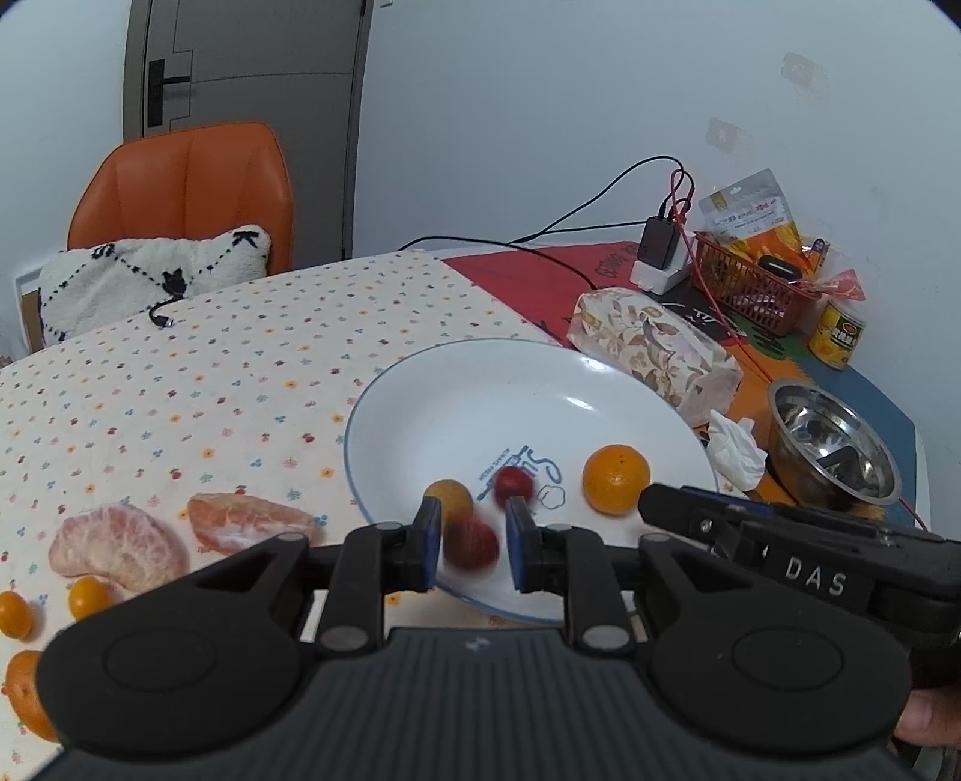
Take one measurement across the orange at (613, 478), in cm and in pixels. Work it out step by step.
True span ≈ 3.9 cm
Edges: (595, 510), (632, 448)
Span in the image = √((632 - 595)² + (510 - 448)²) = 72 px
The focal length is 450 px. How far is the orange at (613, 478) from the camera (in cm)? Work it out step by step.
Distance = focal length × true span / span in the image = 450 × 3.9 / 72 = 24.4 cm
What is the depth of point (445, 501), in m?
0.208
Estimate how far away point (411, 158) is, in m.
1.264
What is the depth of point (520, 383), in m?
0.305
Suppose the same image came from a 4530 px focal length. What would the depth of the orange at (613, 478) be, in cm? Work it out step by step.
Distance = focal length × true span / span in the image = 4530 × 3.9 / 72 = 245.4 cm
